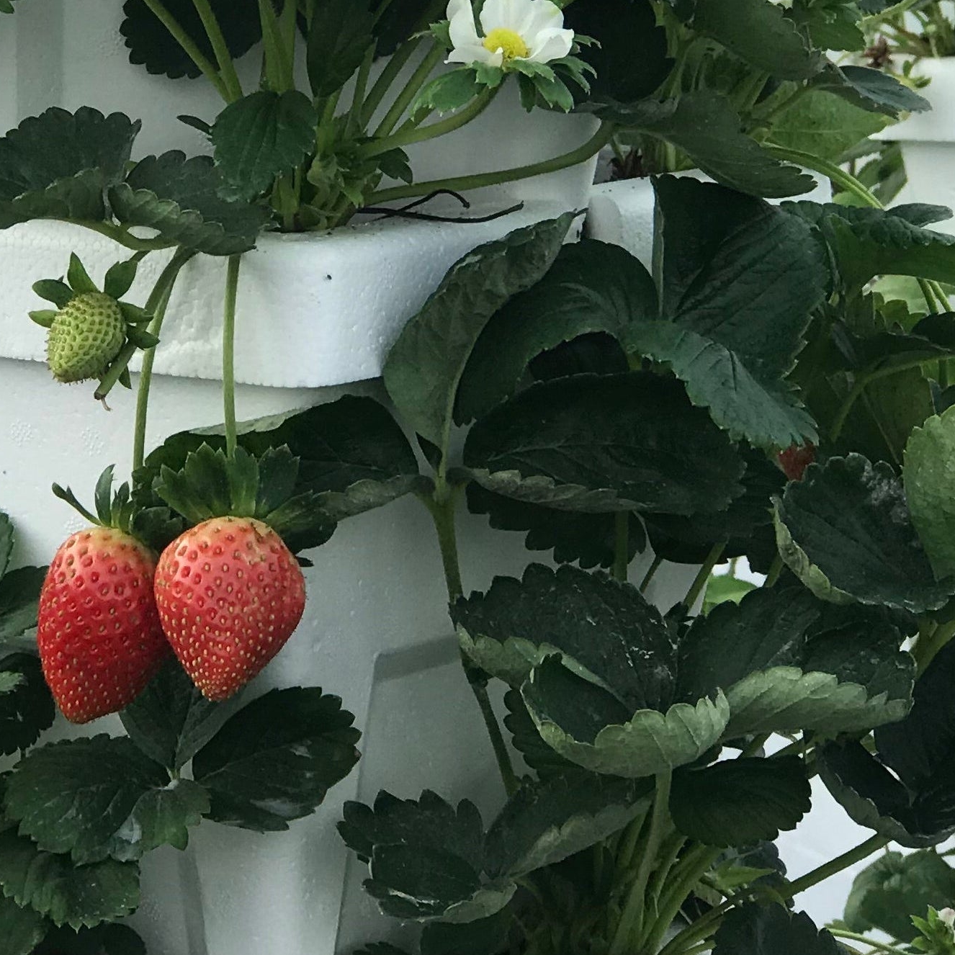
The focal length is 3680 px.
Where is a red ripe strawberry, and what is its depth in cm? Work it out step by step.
Location: (98, 624)
Edge pixels: (92, 717), (103, 526)
Size in pixels = √((103 − 92)² + (717 − 526)²) = 191 px
Actual size ≈ 4.4 cm
Distance = focal length × actual size ÷ size in pixels = 3680 × 4.4 ÷ 191 = 84.8 cm
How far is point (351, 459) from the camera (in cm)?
87.9
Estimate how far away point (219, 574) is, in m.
0.832
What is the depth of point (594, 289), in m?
0.876
